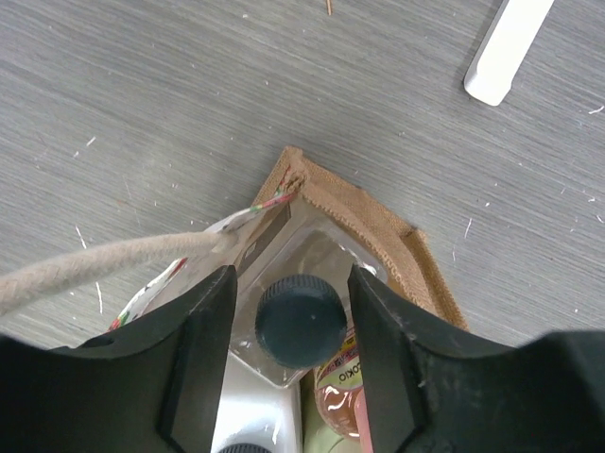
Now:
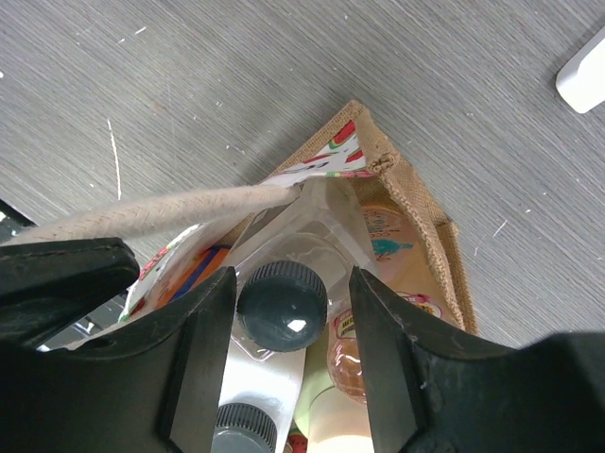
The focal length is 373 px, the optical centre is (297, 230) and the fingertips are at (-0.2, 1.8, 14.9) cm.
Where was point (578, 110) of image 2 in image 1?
[492, 104]
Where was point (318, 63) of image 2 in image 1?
[253, 127]
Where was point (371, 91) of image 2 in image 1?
[307, 137]
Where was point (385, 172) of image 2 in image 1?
[300, 190]
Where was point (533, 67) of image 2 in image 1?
[441, 80]
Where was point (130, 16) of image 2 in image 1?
[80, 131]
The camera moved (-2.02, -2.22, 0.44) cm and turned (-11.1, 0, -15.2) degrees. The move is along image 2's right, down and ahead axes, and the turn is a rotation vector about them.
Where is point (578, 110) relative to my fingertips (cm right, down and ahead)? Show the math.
In image 1: (492, 104)
Lens distortion: small
Without the rotation = (492, 104) rotated by (11.1, 0, 15.2) degrees = (545, 80)
Disparity in x = 545 - 578 = -33 px
Pixels from centre = 545 - 297 = 248 px
Depth = (focal length * move right - pixels from centre * move ahead) / disparity = (373 * (-2.02) - 248 * 0.44) / (-33) = (-753.46 - 109.12) / (-33) = -862.58 / (-33) = 26.1 cm
Right of the camera ~ 19.9 cm
Down from the camera ~ -8.5 cm
From the fingertips = (right, down, depth) - fingertips = (19.9, -8.5, 26.1) - (-0.2, 1.8, 14.9) = (20.1, -10.3, 11.2) cm
Between the fingers? no
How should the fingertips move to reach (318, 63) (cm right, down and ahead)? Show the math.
In image 1: (253, 127)
Lens distortion: small
Without the rotation = (253, 127) rotated by (11.1, 0, 15.2) degrees = (290, 36)
Disparity in x = 290 - 318 = -28 px
Pixels from centre = 290 - 297 = -7 px
Depth = (focal length * move right - pixels from centre * move ahead) / disparity = (373 * (-2.02) - (-7) * 0.44) / (-28) = (-753.46 - (-3.08)) / (-28) = -750.38 / (-28) = 26.8 cm
Right of the camera = (x - centre x) * depth / focal length = (318 - 297) * 26.8 / 373 = 1.5 cm
Down from the camera = (y - centre y) * depth / focal length = (63 - 230) * 26.8 / 373 = -12.0 cm
From the fingertips = (right, down, depth) - fingertips = (1.5, -12.0, 26.8) - (-0.2, 1.8, 14.9) = (1.7, -13.8, 11.9) cm
Between the fingers? no
